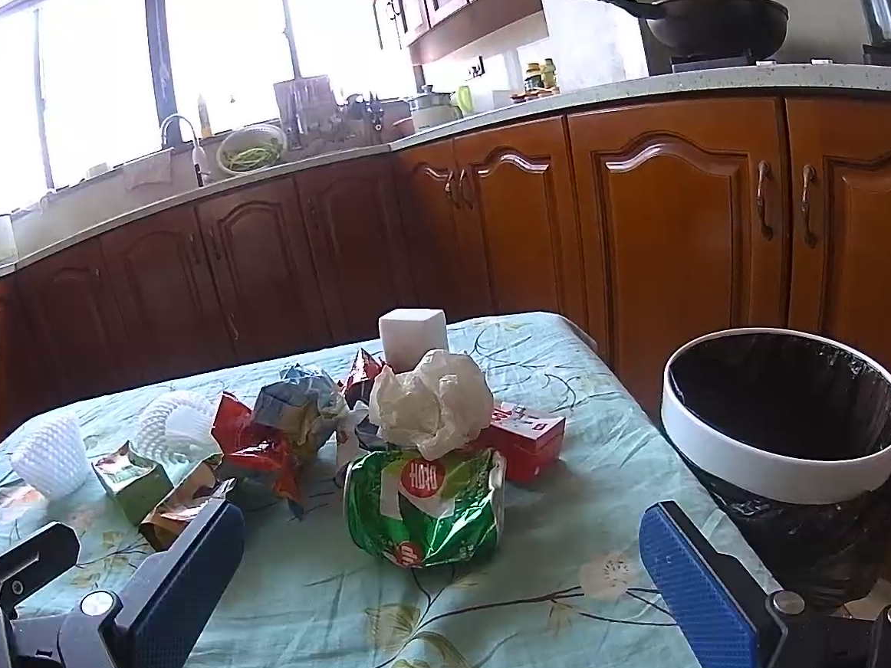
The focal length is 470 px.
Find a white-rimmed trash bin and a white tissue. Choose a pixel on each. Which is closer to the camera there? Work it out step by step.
White-rimmed trash bin: pixel (794, 429), depth ≈ 33.6 cm
White tissue: pixel (432, 408), depth ≈ 25.9 cm
Compare the depths: 25.9 < 33.6
Closer: white tissue
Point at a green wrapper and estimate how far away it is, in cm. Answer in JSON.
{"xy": [415, 512], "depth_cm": 24.0}
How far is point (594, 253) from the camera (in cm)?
89.2
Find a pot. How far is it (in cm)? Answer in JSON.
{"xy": [713, 24], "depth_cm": 58.5}
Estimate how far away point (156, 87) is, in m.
1.599
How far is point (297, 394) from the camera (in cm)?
29.1
